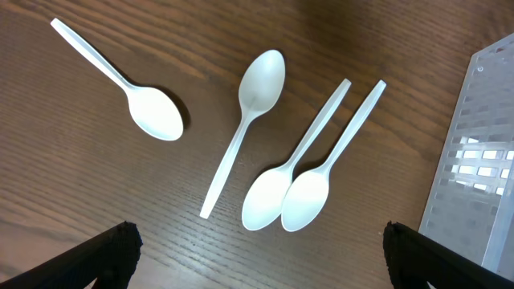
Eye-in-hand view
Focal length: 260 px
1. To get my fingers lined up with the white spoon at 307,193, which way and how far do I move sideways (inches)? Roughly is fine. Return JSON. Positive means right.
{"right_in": 2}
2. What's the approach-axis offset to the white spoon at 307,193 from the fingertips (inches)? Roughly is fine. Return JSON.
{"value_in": 5}
